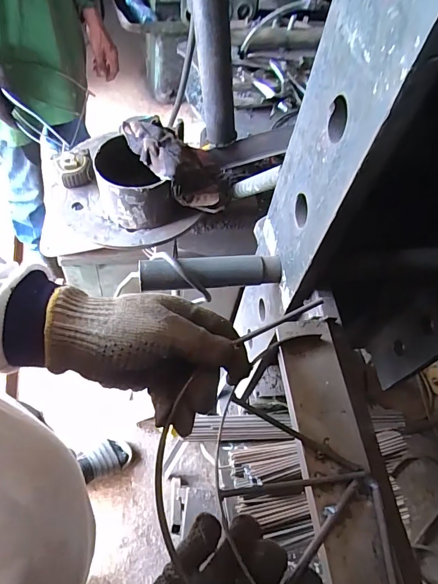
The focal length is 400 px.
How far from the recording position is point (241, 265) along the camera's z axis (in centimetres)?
44.4

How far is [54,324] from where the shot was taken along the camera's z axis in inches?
10.87

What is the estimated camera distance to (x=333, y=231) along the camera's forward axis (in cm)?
33.5

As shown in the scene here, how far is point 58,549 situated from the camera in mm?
263

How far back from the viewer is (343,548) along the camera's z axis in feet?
0.93

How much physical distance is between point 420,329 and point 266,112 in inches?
20.37

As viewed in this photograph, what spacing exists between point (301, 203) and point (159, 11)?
193.0 cm

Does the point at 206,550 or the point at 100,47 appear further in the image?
the point at 100,47

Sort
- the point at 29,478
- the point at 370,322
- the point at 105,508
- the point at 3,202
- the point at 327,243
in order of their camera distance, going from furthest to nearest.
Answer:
the point at 3,202 → the point at 105,508 → the point at 370,322 → the point at 327,243 → the point at 29,478

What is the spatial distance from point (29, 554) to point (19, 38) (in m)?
0.98

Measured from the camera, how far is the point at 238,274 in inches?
17.52

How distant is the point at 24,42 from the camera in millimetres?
858

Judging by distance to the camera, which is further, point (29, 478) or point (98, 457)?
point (98, 457)

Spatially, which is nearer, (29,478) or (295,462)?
(29,478)

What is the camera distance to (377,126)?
0.827 feet

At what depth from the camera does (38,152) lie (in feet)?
3.31

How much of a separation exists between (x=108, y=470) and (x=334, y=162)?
1.13 m

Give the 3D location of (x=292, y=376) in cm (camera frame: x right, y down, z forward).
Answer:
(6.3, 7.4, 34.5)

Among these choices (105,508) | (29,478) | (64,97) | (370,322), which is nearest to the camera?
(29,478)

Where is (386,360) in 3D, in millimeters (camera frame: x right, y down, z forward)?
(318, 133, 775)

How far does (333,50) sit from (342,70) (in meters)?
0.02

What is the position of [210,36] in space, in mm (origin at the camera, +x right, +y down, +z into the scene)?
(-13, -347, 560)

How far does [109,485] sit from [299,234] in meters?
1.05
